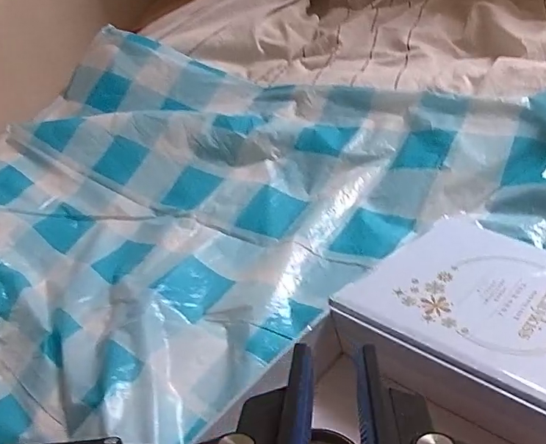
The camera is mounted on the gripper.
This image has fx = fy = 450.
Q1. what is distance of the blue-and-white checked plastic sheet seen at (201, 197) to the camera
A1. About 0.479 meters.

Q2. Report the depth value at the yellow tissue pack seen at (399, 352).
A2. I can't answer that: there isn't a yellow tissue pack in the photo.

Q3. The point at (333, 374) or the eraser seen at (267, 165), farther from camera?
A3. I can't tell, because I don't see any eraser.

